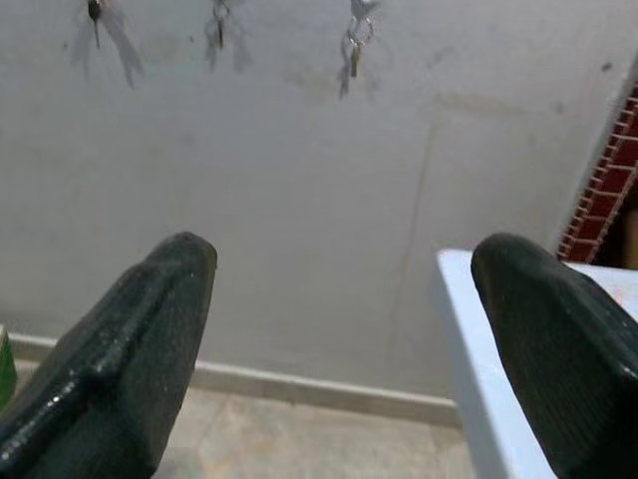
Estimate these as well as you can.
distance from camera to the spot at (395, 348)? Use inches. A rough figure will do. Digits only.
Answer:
38
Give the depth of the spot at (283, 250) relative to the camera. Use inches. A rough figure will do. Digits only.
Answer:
35
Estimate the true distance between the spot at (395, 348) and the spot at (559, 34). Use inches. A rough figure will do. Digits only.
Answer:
28
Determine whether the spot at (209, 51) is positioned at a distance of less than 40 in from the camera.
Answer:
yes
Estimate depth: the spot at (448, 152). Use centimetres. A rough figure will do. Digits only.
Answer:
77
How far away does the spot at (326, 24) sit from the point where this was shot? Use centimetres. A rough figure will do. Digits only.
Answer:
69
